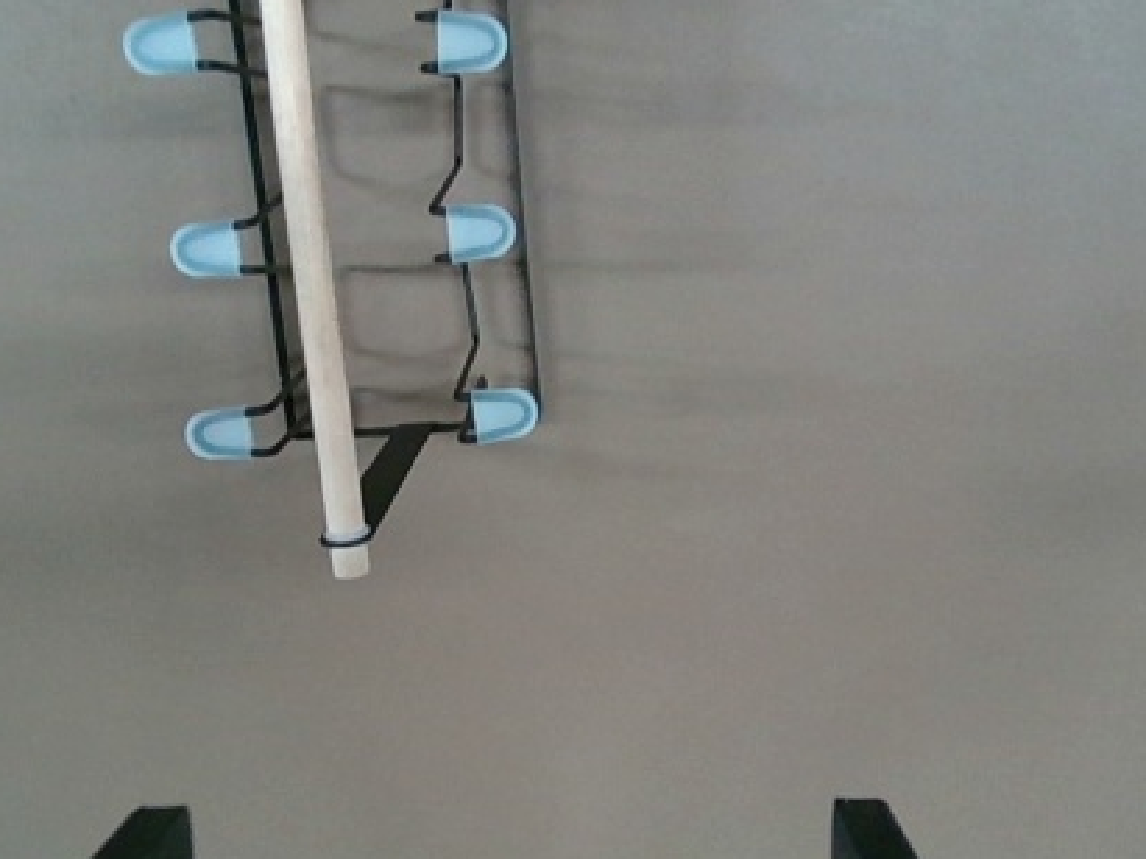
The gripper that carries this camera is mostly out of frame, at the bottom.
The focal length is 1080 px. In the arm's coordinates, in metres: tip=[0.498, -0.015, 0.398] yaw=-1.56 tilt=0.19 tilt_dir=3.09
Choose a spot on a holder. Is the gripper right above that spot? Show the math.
Holder: at (313, 207)
Where the gripper would land: (573, 320)
Gap right in the image ~ -0.082 m
Gap up in the image ~ 0.075 m
Image right, in the arm's axes = (cos(yaw), sin(yaw)) = (cos(-1.56), sin(-1.56)) = (0.011, -1.000)
Image up, in the arm's axes = (-sin(yaw), cos(yaw)) = (1.000, 0.011)
Move = gap right * image right + gap up * image up = -0.082 * (0.011, -1.000) + 0.075 * (1.000, 0.011) = (0.074, 0.083) m
Target = tip + move = (0.498, -0.015) + (0.074, 0.083) = (0.572, 0.068) m
Distance to move = sqrt(0.074**2 + 0.083**2) = 0.111 m
Lined up (within 0.02 m)? 0.111 >= 0.02, so no
